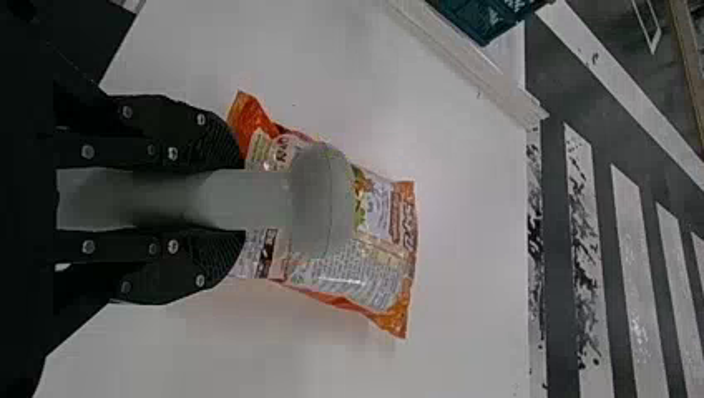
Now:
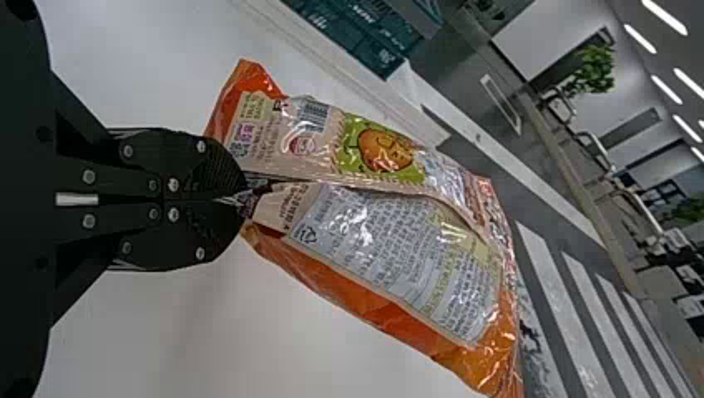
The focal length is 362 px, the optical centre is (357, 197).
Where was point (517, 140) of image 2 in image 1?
[646, 59]
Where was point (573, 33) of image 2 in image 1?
out of view
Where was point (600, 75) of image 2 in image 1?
out of view
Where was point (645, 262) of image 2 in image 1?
out of view
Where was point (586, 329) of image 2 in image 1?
[655, 286]
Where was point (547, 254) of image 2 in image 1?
[637, 204]
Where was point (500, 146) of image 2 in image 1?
[620, 68]
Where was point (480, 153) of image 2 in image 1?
[591, 75]
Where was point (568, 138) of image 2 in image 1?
out of view
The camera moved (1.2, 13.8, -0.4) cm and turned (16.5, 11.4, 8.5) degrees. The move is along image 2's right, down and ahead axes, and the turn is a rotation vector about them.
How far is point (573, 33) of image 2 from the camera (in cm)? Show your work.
In image 1: out of view, so can't triangulate
Depth by eye ≈ 930.0 cm
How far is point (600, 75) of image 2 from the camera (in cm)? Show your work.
In image 1: out of view, so can't triangulate
Depth by eye ≈ 724.8 cm
